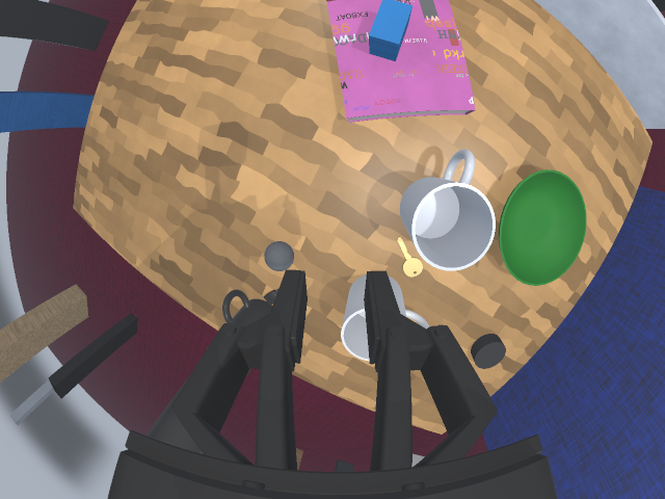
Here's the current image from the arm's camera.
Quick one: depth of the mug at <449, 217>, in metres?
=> ~0.310 metres
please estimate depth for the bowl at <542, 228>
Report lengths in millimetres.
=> ~290 millimetres
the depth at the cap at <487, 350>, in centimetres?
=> ~33.9 centimetres
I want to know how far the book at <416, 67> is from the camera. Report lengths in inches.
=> ~9.3 inches
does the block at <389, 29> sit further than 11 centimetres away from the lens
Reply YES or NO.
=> YES
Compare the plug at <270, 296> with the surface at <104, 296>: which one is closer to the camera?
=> the plug at <270, 296>
